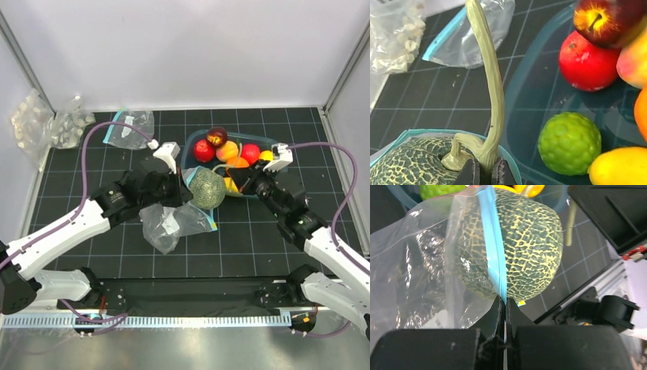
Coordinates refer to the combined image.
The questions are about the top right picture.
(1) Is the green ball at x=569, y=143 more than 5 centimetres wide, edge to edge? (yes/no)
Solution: Yes.
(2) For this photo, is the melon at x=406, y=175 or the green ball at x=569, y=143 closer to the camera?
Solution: The melon.
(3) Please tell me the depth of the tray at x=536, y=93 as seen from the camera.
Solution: 46.2 centimetres.
